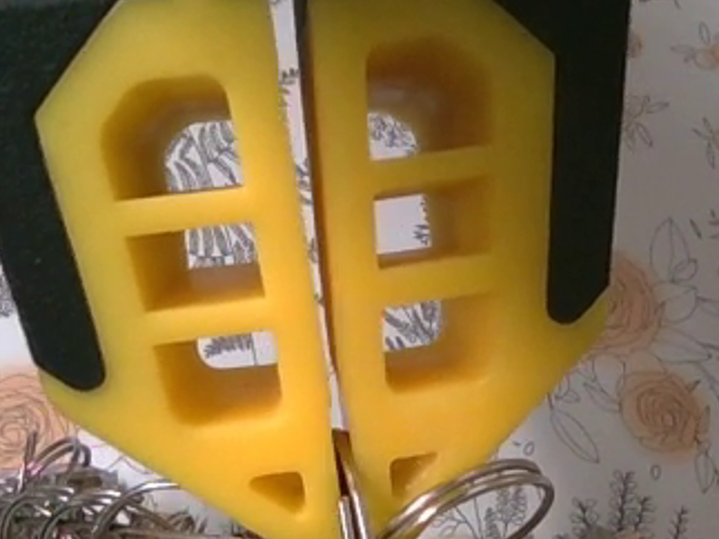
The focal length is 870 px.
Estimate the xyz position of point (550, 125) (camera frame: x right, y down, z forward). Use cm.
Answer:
(1.6, -1.2, 7.5)

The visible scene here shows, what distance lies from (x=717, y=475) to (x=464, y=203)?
0.755 feet

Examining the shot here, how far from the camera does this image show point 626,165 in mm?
323

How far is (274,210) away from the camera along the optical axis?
0.242 ft

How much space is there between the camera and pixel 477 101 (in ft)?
0.251

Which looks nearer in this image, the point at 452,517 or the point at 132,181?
the point at 132,181

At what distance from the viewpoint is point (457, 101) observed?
8.1cm

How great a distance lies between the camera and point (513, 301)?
0.267 feet

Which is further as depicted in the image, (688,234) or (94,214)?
(688,234)

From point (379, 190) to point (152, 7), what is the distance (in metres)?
0.024

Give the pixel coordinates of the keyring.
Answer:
[355,515]

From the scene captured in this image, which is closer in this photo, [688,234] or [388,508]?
[388,508]

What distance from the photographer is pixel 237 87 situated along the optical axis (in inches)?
2.72

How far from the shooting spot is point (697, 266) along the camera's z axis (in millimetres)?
306

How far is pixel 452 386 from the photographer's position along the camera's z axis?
85 millimetres

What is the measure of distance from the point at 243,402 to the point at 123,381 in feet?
0.042

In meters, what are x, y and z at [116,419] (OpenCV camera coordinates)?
(-0.022, 0.014, 0.080)

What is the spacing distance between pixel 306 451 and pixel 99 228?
0.029 meters
